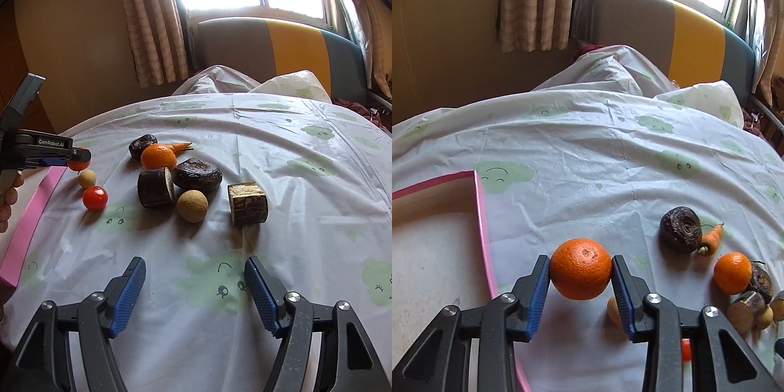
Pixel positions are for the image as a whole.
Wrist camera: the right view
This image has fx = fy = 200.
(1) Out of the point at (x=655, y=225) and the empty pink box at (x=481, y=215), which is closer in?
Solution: The empty pink box at (x=481, y=215).
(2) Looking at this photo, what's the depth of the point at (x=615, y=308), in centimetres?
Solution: Around 11.9 centimetres.
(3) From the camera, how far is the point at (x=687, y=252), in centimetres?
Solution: Around 16.2 centimetres.
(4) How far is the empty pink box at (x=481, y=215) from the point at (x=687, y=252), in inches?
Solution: Around 7.0 inches.
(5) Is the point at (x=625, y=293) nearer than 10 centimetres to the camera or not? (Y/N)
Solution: Y.
